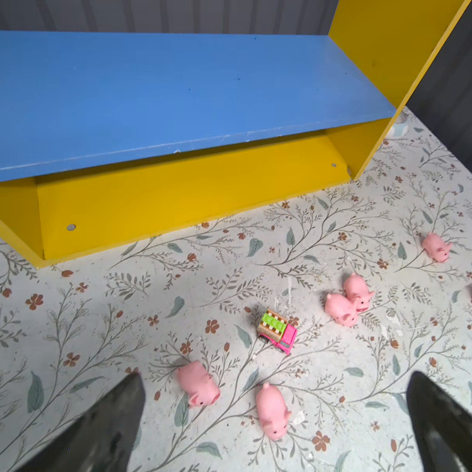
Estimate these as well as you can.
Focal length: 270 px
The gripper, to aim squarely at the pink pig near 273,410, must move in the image down.
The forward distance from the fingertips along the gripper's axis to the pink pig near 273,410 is 11 centimetres.
